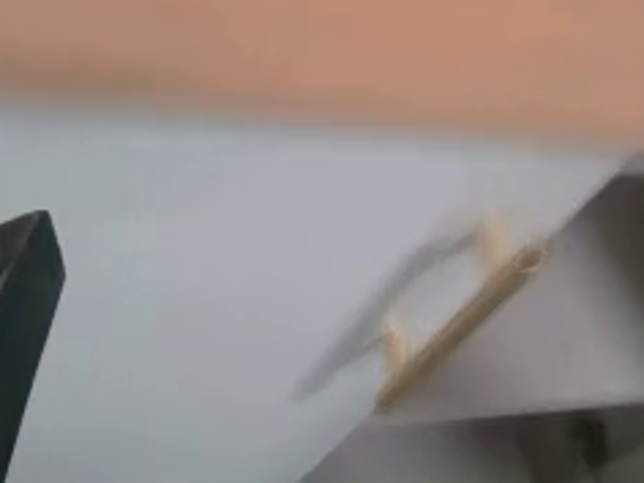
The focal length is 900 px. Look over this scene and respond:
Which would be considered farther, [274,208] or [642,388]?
[642,388]

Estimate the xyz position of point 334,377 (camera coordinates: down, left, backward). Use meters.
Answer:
(0.072, -0.006, -0.465)

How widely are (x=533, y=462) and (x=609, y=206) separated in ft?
0.980

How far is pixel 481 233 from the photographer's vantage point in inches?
14.38

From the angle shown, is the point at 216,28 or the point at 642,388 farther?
the point at 642,388

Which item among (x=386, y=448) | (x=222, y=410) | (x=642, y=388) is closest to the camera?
(x=222, y=410)

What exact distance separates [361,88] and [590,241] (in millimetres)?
625

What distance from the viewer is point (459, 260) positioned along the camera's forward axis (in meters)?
0.380

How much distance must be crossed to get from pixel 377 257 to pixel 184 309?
0.079 metres

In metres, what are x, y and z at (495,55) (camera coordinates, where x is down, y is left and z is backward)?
(-0.046, -0.043, -0.222)

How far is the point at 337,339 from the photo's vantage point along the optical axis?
419 mm

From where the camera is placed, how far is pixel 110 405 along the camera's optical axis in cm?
41.2

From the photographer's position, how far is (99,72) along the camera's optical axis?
0.165m

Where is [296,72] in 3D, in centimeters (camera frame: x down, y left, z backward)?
(-3.5, 0.5, -18.7)

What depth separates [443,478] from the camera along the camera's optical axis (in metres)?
0.909

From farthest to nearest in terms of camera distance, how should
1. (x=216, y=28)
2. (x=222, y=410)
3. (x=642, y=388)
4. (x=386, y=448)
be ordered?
(x=386, y=448), (x=642, y=388), (x=222, y=410), (x=216, y=28)

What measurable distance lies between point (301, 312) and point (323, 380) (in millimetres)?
93

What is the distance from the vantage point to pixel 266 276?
341 millimetres

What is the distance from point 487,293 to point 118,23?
0.232 m

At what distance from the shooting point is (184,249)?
1.000ft

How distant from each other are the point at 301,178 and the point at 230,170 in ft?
0.085

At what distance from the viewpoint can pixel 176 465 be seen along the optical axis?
1.711ft

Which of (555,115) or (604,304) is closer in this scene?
(555,115)
